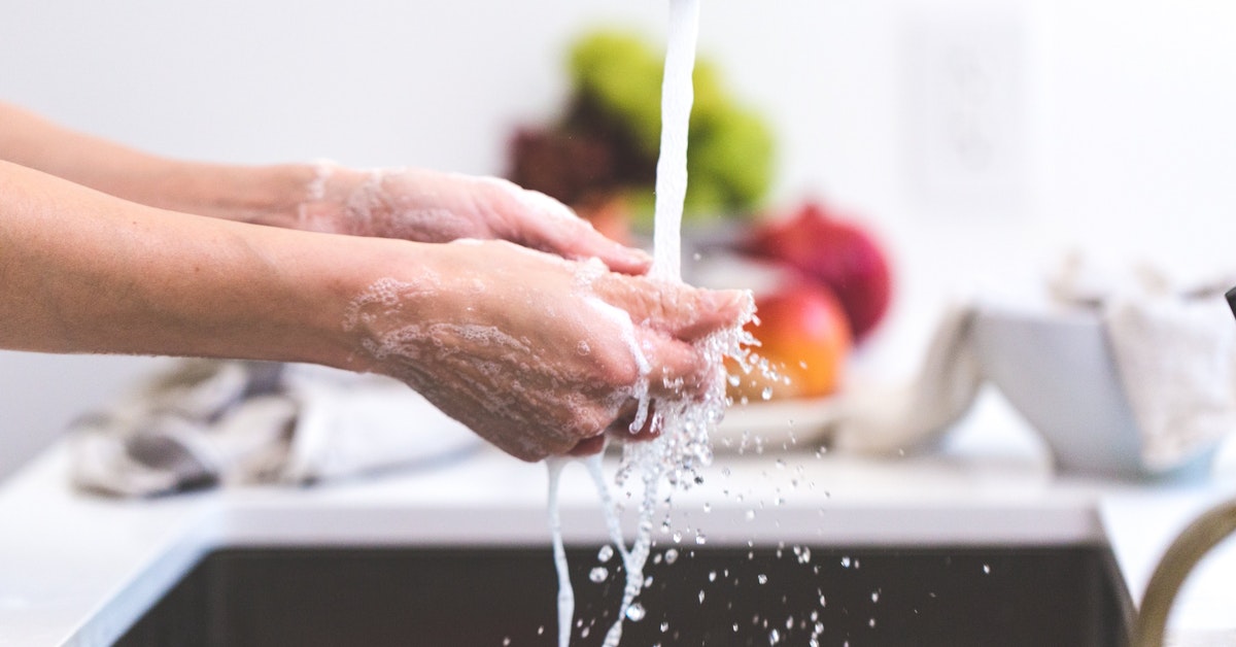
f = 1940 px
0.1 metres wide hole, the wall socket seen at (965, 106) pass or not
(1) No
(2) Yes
2

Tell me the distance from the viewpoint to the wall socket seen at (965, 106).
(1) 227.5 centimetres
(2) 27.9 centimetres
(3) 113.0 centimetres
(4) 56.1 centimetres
3

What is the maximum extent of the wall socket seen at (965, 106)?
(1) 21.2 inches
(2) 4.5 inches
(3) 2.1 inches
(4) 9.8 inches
2

